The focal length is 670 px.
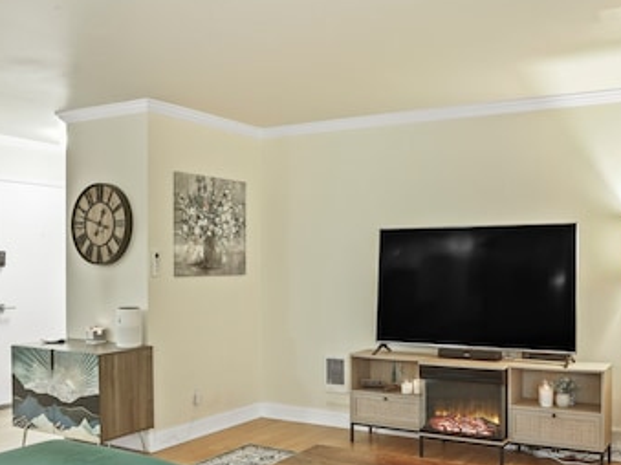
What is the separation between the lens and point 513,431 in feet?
13.6

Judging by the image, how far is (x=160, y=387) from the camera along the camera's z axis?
4855 millimetres

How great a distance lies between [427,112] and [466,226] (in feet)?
2.99

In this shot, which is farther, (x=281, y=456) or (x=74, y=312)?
(x=74, y=312)

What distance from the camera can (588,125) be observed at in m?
4.36

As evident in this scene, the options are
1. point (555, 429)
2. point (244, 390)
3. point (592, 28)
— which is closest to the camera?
point (592, 28)

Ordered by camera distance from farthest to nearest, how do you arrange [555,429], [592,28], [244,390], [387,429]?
[244,390], [387,429], [555,429], [592,28]

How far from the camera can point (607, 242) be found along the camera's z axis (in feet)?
14.0

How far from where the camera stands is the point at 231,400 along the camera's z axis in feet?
18.0

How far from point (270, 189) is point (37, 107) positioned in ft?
5.94

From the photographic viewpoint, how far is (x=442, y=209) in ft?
16.2

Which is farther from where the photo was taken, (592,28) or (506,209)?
(506,209)

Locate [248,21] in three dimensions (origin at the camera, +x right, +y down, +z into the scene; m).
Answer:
(-0.28, -1.00, 3.30)

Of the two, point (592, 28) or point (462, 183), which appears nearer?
point (592, 28)

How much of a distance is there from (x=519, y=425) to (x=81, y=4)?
3.37 m

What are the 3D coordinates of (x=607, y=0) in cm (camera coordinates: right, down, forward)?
(131, -102, 287)

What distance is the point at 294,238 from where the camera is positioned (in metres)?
5.67

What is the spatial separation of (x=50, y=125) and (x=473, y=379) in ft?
13.1

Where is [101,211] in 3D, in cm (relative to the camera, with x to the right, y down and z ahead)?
(-148, -14, 509)

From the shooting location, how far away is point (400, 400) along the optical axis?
15.0ft

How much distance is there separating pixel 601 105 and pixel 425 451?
8.69 feet

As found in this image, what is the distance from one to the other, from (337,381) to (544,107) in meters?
2.65

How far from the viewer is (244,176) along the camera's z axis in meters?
5.73
